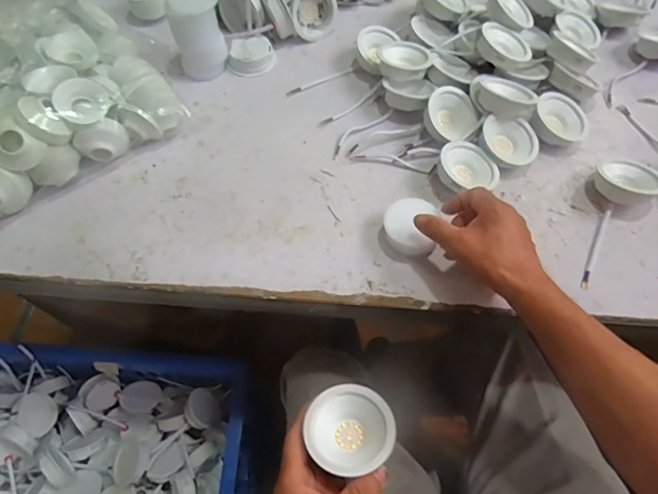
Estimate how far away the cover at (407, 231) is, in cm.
48.5
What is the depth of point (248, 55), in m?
0.63
